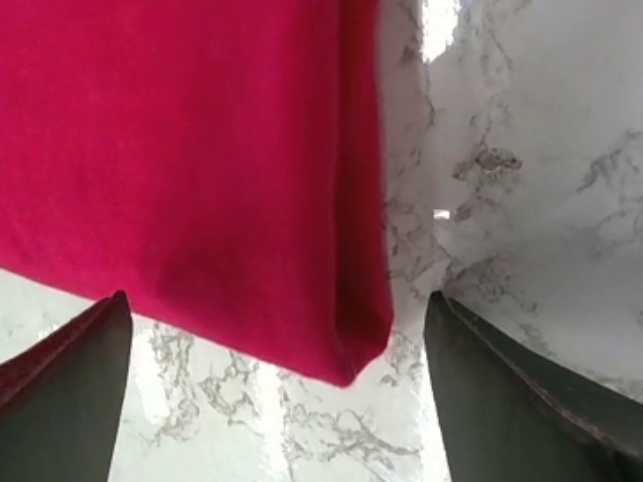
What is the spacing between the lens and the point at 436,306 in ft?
0.478

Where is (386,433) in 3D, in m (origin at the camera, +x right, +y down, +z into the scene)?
(0.017, 0.050, 0.181)

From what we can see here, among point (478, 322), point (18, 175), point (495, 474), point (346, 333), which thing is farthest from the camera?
point (18, 175)

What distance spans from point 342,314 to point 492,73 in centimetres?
5.9

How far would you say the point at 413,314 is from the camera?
15.8cm

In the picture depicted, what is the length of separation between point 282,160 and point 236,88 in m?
0.016

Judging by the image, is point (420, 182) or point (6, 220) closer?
point (420, 182)

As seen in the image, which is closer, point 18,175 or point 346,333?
point 346,333

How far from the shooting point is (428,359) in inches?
5.97

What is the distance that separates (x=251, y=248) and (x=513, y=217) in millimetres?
52

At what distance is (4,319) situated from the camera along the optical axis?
266 mm

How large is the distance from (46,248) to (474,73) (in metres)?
0.115

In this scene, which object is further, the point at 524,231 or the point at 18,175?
the point at 18,175

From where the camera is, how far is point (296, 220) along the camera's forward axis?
134mm

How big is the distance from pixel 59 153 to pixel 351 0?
81 mm

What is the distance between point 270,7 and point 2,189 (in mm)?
95

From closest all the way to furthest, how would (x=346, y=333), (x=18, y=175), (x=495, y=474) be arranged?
(x=495, y=474)
(x=346, y=333)
(x=18, y=175)

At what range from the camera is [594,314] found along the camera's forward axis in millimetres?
135

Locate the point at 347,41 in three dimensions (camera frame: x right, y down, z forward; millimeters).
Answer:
(5, -37, 126)

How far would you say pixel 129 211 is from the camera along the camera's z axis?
15.6 cm

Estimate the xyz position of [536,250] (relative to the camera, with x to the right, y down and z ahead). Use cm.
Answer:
(4.1, 0.2, 13.5)

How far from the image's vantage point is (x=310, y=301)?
0.139 m

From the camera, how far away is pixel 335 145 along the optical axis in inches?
5.11
